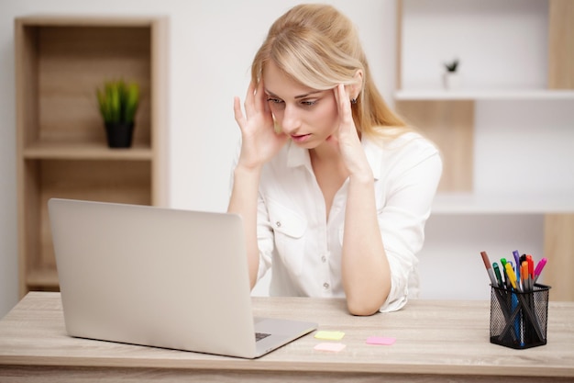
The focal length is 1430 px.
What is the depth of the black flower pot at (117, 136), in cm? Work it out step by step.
Edges: (104, 126), (134, 126)
Actual span parallel to the image plane ≈ 9.5 cm
Apparent span = 134 - 104 = 30 px
Distance = focal length * actual span / apparent span = 1430 * 9.5 / 30 = 452.8 cm
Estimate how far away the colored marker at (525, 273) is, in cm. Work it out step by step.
Edges: (525, 260), (526, 290)
Actual span parallel to the image plane ≈ 5.4 cm
Apparent span = sqrt((526 - 525)^2 + (290 - 260)^2) = 30 px
Distance = focal length * actual span / apparent span = 1430 * 5.4 / 30 = 257.4 cm
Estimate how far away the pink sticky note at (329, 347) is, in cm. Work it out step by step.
Edges: (314, 346), (345, 348)
Actual span parallel to the image plane ≈ 5.5 cm
Apparent span = sqrt((345 - 314)^2 + (348 - 346)^2) = 31 px
Distance = focal length * actual span / apparent span = 1430 * 5.5 / 31 = 253.7 cm
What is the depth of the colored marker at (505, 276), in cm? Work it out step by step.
Edges: (502, 257), (508, 287)
Actual span parallel to the image plane ≈ 5.5 cm
Apparent span = sqrt((508 - 502)^2 + (287 - 257)^2) = 31 px
Distance = focal length * actual span / apparent span = 1430 * 5.5 / 31 = 253.7 cm
